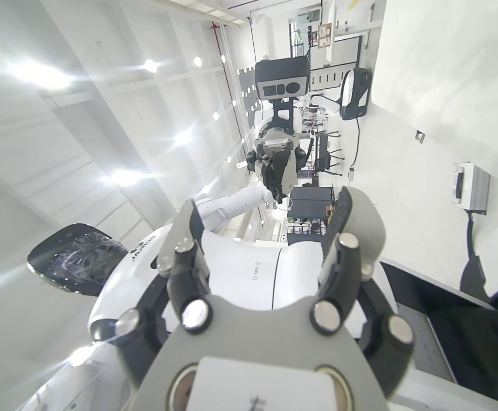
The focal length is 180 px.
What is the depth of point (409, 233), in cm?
155.9
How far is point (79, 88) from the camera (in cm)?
307.6
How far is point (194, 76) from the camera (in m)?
5.197
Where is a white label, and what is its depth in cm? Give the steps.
Pixel: (223, 384)
Edges: (193, 383), (333, 383)
Size in the image = 333 − 193 = 140 px
True size ≈ 3.5 cm
Depth = focal length × true size ÷ size in the image = 180 × 3.5 ÷ 140 = 4.5 cm
